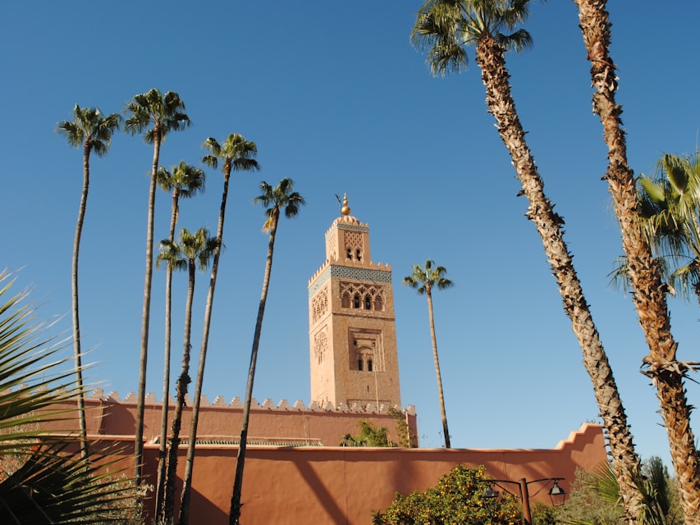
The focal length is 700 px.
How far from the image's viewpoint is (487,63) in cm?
963

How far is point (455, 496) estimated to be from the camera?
1467 centimetres

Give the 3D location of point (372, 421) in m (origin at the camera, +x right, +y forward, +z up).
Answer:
(1.02, 30.83, -7.03)

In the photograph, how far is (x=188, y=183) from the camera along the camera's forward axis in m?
20.4

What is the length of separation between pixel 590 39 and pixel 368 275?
32692 mm

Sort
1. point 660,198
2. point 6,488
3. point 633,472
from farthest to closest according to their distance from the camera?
point 660,198 → point 633,472 → point 6,488

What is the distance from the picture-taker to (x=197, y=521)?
607 inches

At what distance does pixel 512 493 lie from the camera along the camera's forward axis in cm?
1758

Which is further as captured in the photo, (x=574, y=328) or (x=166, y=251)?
(x=166, y=251)

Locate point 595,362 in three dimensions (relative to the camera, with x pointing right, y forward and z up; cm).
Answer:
(264, 743, -108)

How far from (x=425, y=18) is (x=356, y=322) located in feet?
95.9

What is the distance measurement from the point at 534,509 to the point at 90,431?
563 inches

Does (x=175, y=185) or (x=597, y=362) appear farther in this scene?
(x=175, y=185)

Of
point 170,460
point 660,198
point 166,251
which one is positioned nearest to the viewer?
point 660,198

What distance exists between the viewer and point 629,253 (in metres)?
7.58

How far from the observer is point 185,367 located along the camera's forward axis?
58.2ft

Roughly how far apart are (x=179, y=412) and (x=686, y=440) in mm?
12615

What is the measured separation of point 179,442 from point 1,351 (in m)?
13.1

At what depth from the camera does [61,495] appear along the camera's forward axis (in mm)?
4624

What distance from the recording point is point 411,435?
3093 cm

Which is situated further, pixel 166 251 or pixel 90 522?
pixel 166 251

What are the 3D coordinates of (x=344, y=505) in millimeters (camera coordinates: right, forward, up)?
(-133, 16395, -5726)

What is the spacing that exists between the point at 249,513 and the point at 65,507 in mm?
11840
